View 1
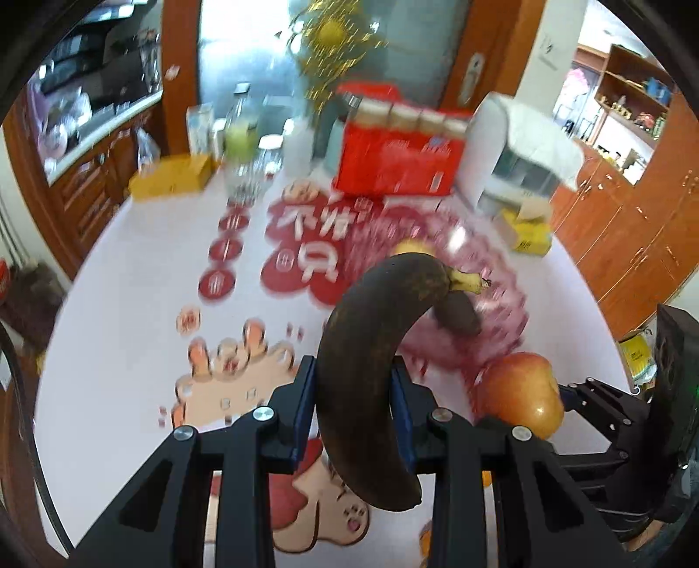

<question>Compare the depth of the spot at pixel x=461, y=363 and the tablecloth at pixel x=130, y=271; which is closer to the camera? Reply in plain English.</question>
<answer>Of the tablecloth at pixel x=130, y=271 and the spot at pixel x=461, y=363, the one nearer the lens is the spot at pixel x=461, y=363.</answer>
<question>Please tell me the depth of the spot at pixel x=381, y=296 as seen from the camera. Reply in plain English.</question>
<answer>The spot at pixel x=381, y=296 has a depth from the camera of 4.5 inches.</answer>
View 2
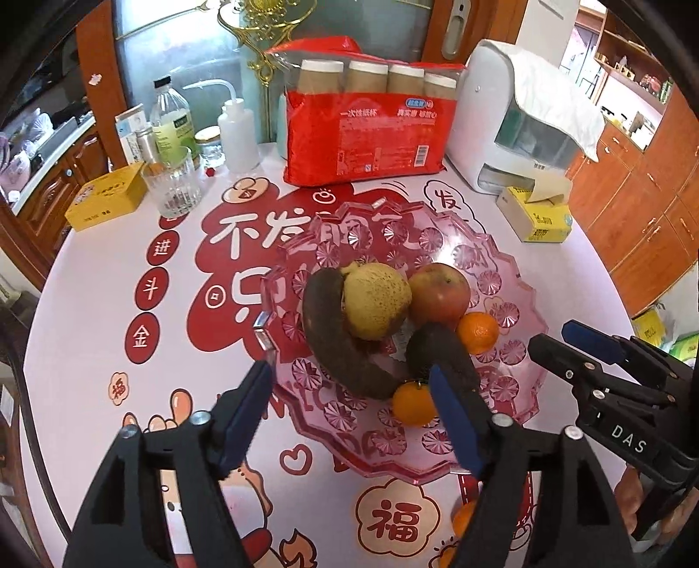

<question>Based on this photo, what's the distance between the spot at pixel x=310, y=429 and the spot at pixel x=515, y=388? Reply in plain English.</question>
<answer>Taking depth into account, the spot at pixel x=310, y=429 and the spot at pixel x=515, y=388 are 7.2 inches apart.</answer>
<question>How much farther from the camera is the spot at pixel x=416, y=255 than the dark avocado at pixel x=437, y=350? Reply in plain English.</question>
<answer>With the dark avocado at pixel x=437, y=350 set to zero depth, the spot at pixel x=416, y=255 sits at 3.4 inches.</answer>
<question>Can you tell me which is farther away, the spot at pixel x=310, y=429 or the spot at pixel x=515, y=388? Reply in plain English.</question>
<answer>Of the two, the spot at pixel x=310, y=429 and the spot at pixel x=515, y=388, the farther is the spot at pixel x=515, y=388.</answer>
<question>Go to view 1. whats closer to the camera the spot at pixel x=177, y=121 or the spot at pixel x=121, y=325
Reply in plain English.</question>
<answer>Comparing how far the spot at pixel x=177, y=121 and the spot at pixel x=121, y=325 are from the camera, the nearer is the spot at pixel x=121, y=325.</answer>
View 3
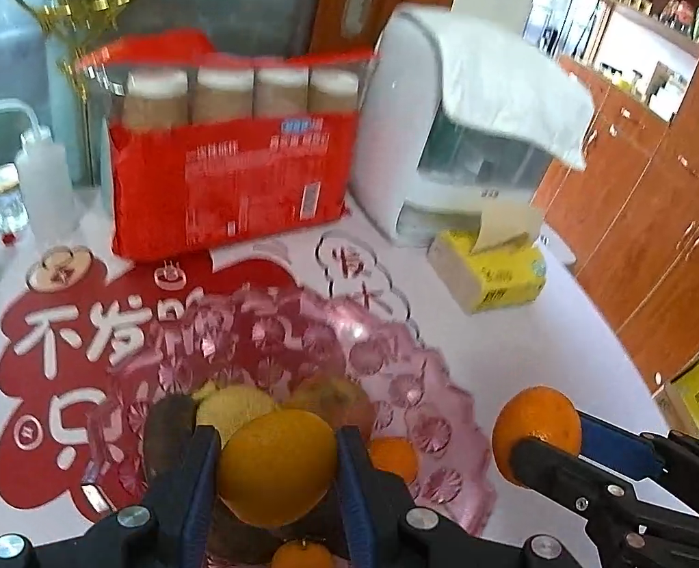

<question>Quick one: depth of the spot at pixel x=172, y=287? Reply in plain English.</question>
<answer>Measured from the camera, the spot at pixel x=172, y=287 is 15.5 inches away.</answer>
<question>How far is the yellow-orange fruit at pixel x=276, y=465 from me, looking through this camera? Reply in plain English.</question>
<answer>The yellow-orange fruit at pixel x=276, y=465 lies at roughly 3.8 inches from the camera.</answer>
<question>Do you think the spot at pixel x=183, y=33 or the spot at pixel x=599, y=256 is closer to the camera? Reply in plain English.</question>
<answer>Depth-wise, of the spot at pixel x=183, y=33 and the spot at pixel x=599, y=256, the nearer is the spot at pixel x=183, y=33.</answer>
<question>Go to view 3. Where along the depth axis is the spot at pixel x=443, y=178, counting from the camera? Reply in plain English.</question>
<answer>Seen from the camera, the spot at pixel x=443, y=178 lies at a depth of 18.6 inches.</answer>
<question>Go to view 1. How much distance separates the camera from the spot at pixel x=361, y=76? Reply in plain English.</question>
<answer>Seen from the camera, the spot at pixel x=361, y=76 lies at a depth of 18.3 inches.</answer>
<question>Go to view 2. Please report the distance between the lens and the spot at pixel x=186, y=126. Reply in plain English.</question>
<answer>The z-distance from the camera to the spot at pixel x=186, y=126 is 12.7 inches.</answer>
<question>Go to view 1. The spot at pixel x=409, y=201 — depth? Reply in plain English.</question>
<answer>The camera's distance to the spot at pixel x=409, y=201 comes out to 21.6 inches.</answer>
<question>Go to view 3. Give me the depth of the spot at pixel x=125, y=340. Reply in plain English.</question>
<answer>The picture puts the spot at pixel x=125, y=340 at a depth of 13.2 inches.</answer>
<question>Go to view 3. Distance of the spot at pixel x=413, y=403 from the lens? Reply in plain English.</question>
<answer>The distance from the camera to the spot at pixel x=413, y=403 is 12.8 inches.</answer>
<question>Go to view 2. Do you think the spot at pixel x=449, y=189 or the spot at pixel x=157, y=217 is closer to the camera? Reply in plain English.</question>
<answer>Of the spot at pixel x=449, y=189 and the spot at pixel x=157, y=217, the one in front from the camera's view is the spot at pixel x=157, y=217.</answer>
